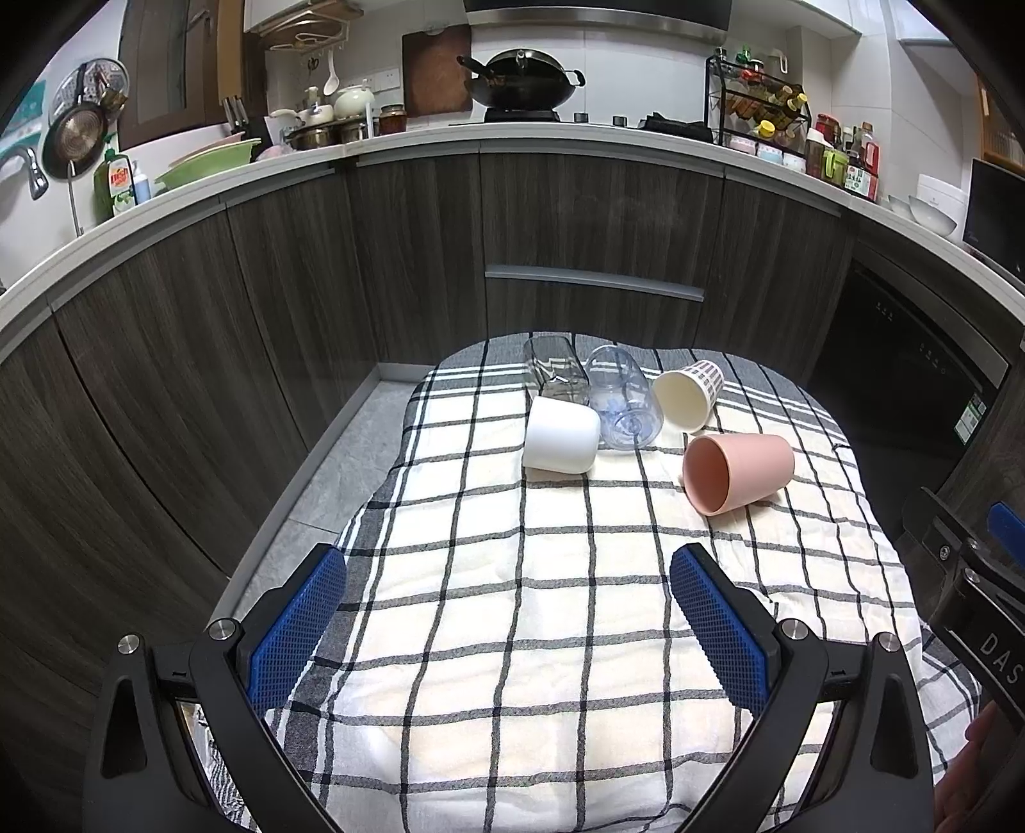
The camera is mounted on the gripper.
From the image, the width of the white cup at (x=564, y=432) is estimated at 6.4 centimetres.
